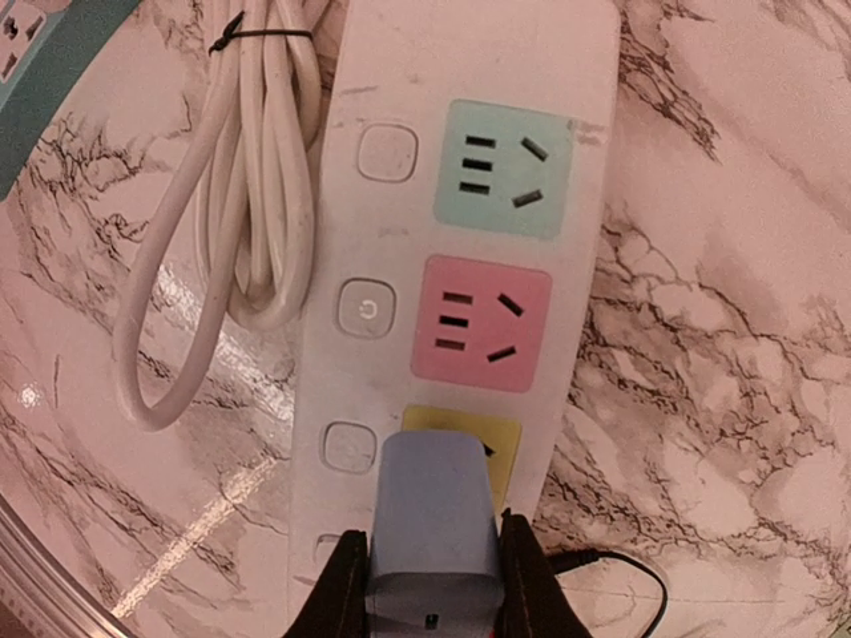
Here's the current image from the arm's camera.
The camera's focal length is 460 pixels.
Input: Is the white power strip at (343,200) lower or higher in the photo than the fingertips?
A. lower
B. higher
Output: B.
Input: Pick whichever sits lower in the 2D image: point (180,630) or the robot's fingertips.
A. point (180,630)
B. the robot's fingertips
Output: A.
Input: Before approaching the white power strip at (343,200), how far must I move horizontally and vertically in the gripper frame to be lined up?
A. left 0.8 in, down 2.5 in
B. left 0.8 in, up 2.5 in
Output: B.
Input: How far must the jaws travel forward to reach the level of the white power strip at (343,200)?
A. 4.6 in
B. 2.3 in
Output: B.
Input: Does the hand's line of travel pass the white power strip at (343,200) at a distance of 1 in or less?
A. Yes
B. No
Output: B.
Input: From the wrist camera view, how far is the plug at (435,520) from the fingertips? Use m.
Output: 0.014 m
